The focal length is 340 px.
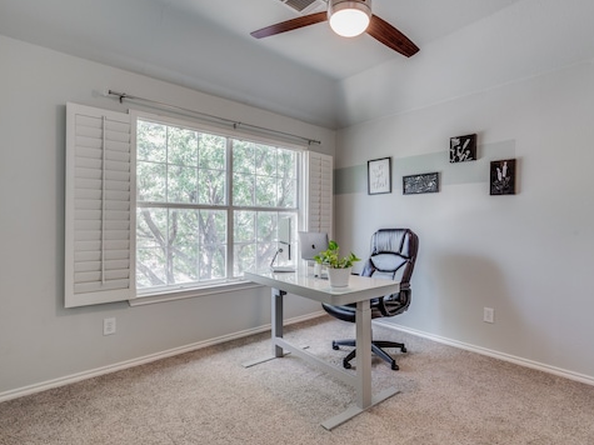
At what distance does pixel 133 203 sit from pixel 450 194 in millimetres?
2779

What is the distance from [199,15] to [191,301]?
7.68 ft

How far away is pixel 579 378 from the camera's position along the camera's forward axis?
2.26 meters

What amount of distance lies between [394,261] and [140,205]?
7.42 feet

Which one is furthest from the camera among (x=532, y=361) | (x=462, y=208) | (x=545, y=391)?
(x=462, y=208)

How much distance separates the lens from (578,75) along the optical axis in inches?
90.4

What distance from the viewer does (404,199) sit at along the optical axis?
3.52 m

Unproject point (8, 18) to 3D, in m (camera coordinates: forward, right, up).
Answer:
(2.30, -1.78, 1.27)

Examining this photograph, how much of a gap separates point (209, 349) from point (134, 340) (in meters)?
0.61

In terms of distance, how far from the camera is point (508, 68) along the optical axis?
8.48 ft

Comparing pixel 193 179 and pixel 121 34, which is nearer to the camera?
pixel 121 34

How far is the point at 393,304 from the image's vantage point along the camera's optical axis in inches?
105

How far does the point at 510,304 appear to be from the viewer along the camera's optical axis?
267 cm

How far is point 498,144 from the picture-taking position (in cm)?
275

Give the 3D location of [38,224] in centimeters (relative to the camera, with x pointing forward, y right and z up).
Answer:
(249, -174, -1)

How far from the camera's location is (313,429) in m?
1.89

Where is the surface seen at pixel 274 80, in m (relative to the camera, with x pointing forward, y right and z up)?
(3.34, -0.20, 1.39)

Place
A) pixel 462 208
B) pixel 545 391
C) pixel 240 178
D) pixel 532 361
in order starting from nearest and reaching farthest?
1. pixel 545 391
2. pixel 532 361
3. pixel 462 208
4. pixel 240 178

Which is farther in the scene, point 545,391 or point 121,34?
point 121,34

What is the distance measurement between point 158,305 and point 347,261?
5.75ft

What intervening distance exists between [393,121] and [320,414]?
2950mm

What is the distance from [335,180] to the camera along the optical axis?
14.4ft

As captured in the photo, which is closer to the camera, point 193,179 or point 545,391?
point 545,391
